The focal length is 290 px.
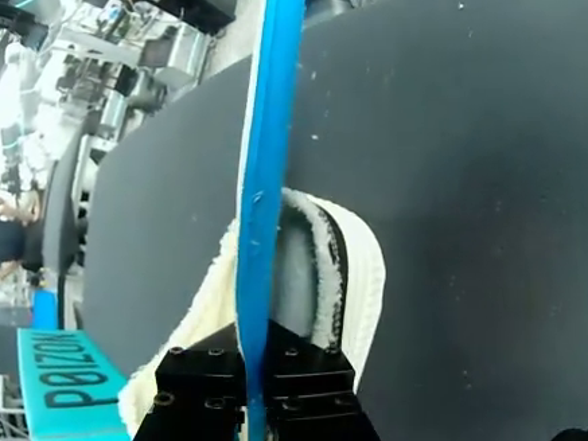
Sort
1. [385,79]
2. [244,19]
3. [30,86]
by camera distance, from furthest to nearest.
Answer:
[244,19] → [30,86] → [385,79]

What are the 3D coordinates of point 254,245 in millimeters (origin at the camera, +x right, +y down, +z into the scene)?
(-10, 6, 73)

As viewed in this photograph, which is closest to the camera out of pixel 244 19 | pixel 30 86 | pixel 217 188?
pixel 217 188

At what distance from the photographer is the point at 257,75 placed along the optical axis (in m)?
0.062

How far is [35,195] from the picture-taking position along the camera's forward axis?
7.446 feet

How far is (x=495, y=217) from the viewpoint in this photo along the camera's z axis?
0.112 metres

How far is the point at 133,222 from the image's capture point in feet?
1.107

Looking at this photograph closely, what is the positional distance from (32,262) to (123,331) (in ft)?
8.213

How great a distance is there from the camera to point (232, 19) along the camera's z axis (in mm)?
1735

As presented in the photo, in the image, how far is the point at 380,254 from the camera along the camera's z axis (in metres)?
0.142

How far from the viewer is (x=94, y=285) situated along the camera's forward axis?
422 mm

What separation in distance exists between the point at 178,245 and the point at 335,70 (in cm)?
20.8

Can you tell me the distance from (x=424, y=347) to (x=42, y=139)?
5028 millimetres

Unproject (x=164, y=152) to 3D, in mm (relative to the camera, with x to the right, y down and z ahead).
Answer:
(-155, -84, 313)

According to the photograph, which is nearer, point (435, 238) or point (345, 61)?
point (435, 238)

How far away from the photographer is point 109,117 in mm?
2558

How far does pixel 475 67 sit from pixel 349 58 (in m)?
0.089

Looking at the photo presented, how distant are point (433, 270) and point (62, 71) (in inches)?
173.74

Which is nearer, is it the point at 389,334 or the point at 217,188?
the point at 389,334

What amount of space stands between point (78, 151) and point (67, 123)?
351.4cm

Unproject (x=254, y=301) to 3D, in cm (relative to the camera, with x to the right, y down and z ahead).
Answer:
(-1.1, 2.3, 7.7)

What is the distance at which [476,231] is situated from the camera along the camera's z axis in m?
0.117

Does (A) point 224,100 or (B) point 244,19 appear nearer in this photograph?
(A) point 224,100
